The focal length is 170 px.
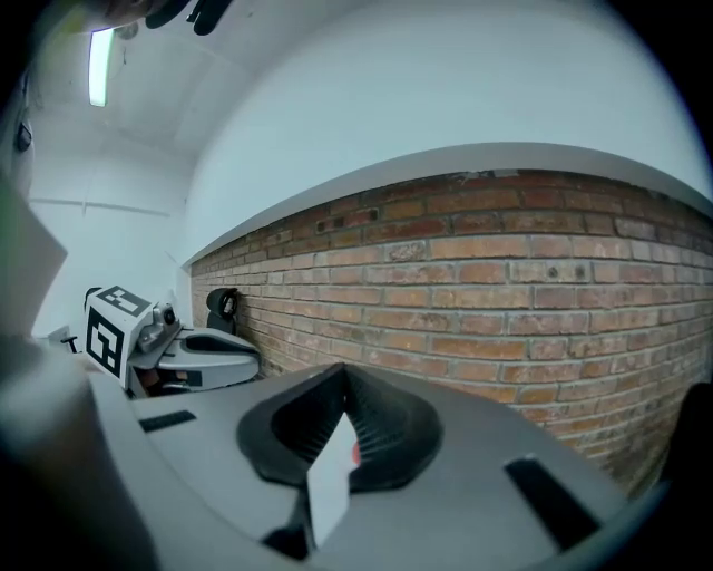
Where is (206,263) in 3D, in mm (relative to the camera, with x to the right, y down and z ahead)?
(-1317, -188, 1228)

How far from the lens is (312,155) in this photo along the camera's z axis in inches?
15.07

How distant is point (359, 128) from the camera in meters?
0.313

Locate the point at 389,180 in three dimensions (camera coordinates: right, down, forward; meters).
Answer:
(0.086, -0.250, 0.360)

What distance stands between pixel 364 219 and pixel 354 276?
0.168 metres

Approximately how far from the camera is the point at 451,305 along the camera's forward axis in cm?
35.9

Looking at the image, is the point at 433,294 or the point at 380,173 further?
the point at 433,294

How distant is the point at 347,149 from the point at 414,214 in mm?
228

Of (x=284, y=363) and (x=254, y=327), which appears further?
(x=254, y=327)

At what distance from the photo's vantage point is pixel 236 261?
2.865ft

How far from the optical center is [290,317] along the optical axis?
0.627 metres

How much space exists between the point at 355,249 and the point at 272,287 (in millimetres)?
425

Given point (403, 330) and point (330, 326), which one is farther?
point (330, 326)

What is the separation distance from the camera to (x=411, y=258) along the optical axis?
40.6 centimetres

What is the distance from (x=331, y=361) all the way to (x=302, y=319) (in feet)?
0.602

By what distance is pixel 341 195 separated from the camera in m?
0.442

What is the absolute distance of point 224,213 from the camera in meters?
0.680
